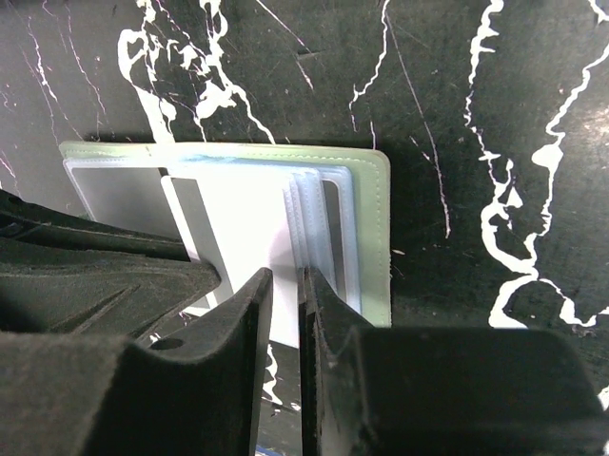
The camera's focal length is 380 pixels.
Depth comparison between the spot at pixel (40, 97) and the spot at pixel (521, 87): which is farther? spot at pixel (40, 97)
Depth comparison between the spot at pixel (316, 192) and the spot at pixel (75, 139): which is farther? spot at pixel (75, 139)
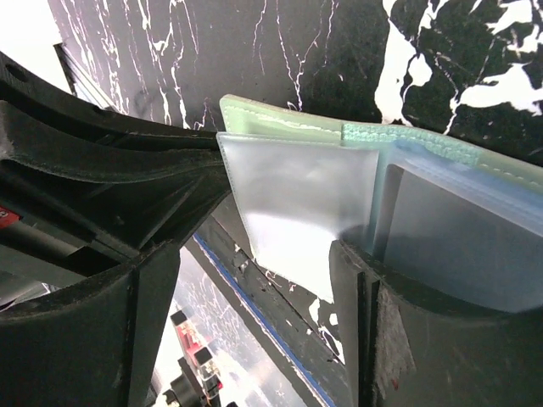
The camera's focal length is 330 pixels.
Depth comparison between the spot at pixel (86, 69) and the spot at pixel (5, 109): which is farther? spot at pixel (86, 69)
Depth comparison between the spot at pixel (222, 331) and the spot at pixel (254, 142): which is farther? spot at pixel (222, 331)
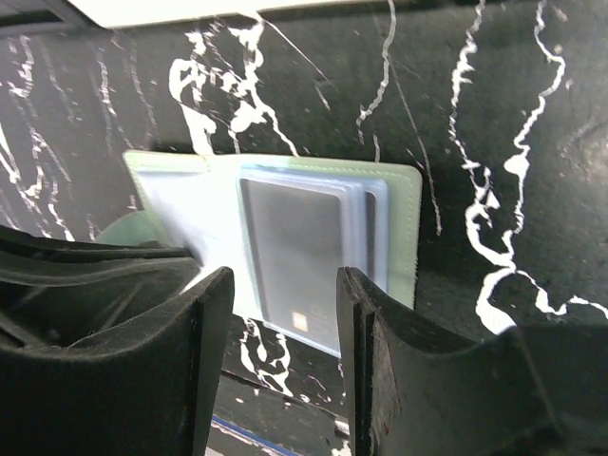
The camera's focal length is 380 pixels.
Depth comparison between the spot at pixel (356, 256) and the spot at pixel (62, 85): which is farther? spot at pixel (62, 85)
Depth comparison between the spot at pixel (360, 60) and the spot at pixel (117, 50): which is farther? spot at pixel (117, 50)
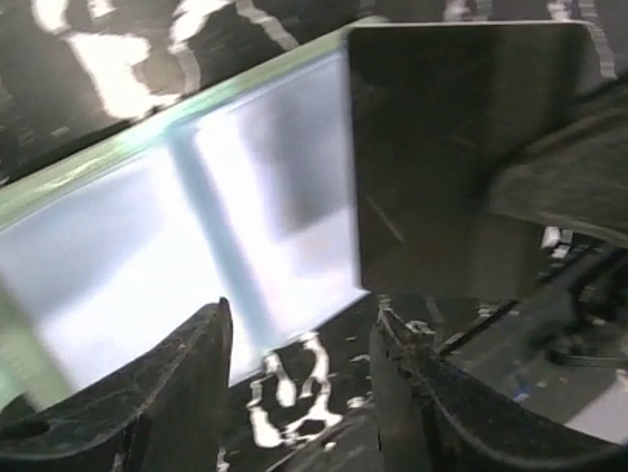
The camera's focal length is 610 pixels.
Depth comparison between the spot at pixel (67, 222) and the spot at pixel (250, 249): which is farther? spot at pixel (250, 249)
Depth comparison between the spot at pixel (551, 454) and the spot at pixel (289, 105): which is farther? spot at pixel (289, 105)
